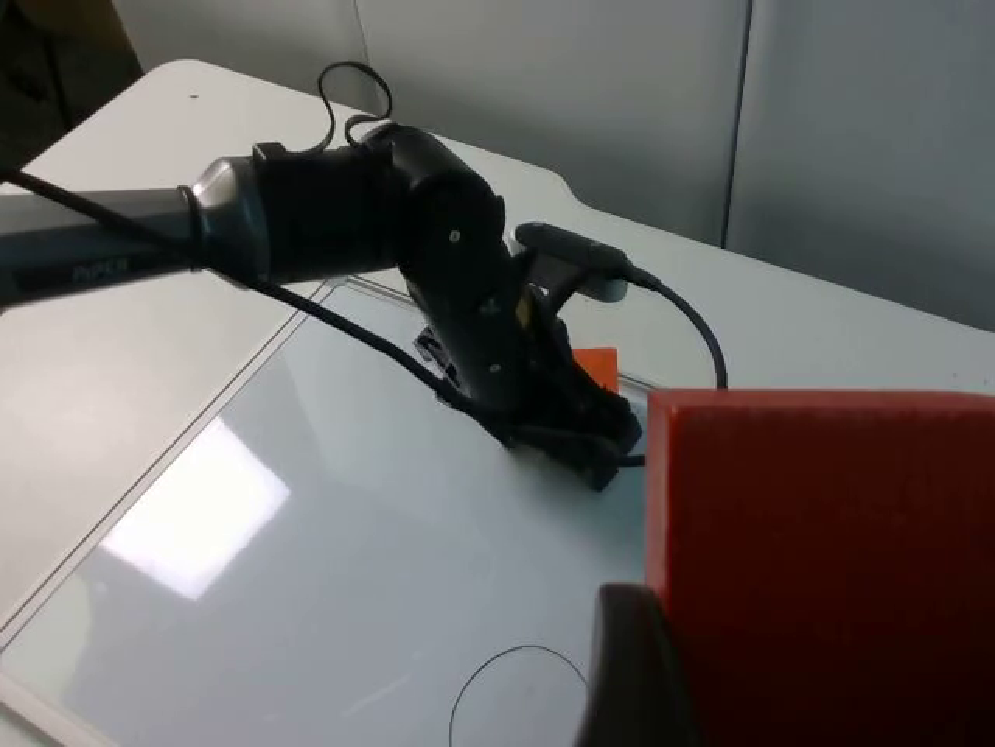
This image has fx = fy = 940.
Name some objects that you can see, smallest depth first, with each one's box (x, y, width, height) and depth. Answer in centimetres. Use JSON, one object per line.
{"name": "orange block", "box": [647, 391, 348, 356], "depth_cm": 10.1}
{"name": "whiteboard", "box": [0, 321, 645, 426], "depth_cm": 61.9}

